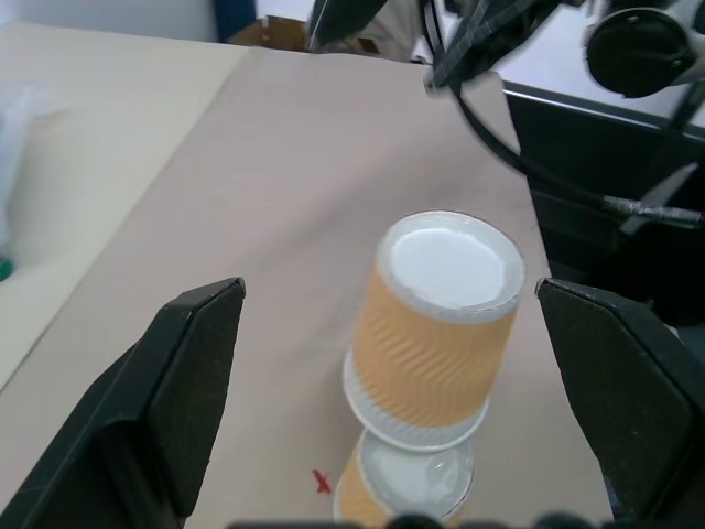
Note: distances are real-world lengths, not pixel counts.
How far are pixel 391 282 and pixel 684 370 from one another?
92 millimetres

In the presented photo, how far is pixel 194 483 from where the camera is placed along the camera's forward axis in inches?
2.81

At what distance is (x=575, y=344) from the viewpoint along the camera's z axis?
0.284ft

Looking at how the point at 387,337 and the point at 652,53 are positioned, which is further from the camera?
the point at 652,53

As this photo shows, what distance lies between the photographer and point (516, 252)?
156mm

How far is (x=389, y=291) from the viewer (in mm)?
148

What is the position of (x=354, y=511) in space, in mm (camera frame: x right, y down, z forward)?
(0, 115, 200)

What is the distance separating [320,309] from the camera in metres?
0.337

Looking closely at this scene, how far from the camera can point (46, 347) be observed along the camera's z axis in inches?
12.01

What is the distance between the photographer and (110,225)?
39.4 cm

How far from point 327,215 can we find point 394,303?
27.5cm

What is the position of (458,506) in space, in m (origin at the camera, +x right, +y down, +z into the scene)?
(0.042, 0.098, 0.174)

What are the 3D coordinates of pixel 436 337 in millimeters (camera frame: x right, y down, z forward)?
(28, 24, 146)

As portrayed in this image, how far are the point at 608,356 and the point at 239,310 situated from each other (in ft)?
0.247

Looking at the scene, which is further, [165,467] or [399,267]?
[399,267]

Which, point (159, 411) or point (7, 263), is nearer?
point (159, 411)

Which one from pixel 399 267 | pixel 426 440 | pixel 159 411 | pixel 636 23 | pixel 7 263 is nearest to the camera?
pixel 159 411

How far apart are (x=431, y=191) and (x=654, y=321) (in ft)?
1.266

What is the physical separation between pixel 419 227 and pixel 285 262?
223 millimetres

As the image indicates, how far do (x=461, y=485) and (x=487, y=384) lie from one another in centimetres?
4.6

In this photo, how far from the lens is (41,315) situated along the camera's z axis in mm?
324

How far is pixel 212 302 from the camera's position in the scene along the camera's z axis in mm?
81

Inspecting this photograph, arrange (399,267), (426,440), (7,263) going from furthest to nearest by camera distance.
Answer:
(7,263) > (426,440) > (399,267)
